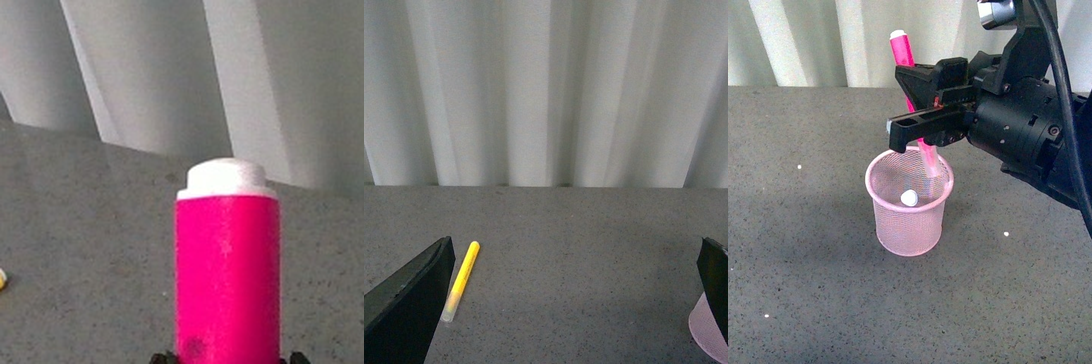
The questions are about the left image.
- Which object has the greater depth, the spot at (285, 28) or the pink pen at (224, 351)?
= spot at (285, 28)
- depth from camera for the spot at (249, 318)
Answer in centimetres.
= 9.2
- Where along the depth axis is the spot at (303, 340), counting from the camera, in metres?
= 0.382
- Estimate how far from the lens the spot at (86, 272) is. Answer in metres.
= 0.476
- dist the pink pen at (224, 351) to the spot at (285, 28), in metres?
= 0.394
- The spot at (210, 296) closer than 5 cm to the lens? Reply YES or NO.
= NO
